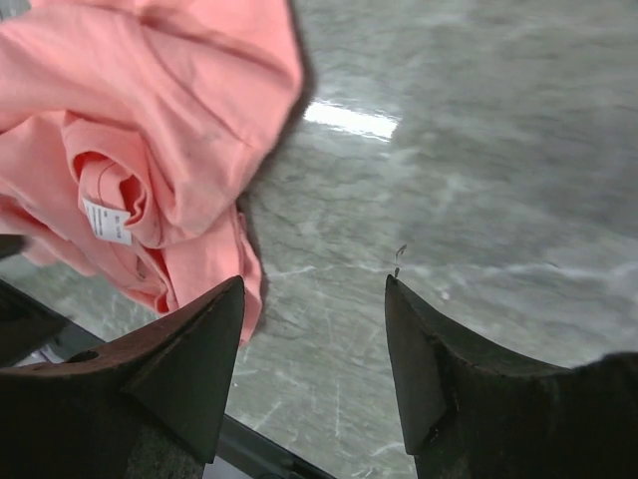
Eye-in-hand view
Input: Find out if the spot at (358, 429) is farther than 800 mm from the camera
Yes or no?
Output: no
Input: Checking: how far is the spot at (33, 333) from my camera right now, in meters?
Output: roughly 0.283 m
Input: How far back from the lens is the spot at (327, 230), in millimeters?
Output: roughly 231 mm
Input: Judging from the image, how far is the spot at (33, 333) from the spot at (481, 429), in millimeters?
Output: roughly 331 mm
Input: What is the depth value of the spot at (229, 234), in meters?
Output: roughly 0.255 m
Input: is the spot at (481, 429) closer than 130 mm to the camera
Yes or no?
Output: yes
